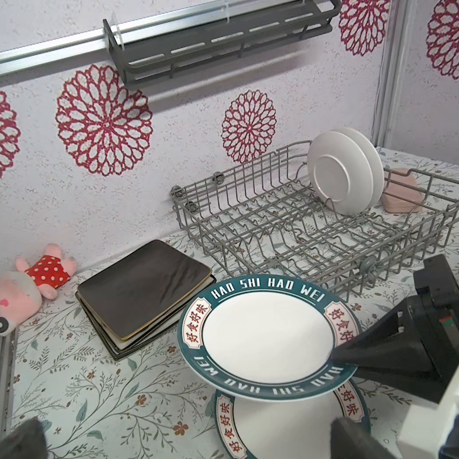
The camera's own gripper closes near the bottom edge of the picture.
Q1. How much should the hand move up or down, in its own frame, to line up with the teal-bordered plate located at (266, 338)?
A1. 120 millimetres down.

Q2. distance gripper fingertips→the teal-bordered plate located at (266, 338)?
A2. Roughly 240 millimetres.

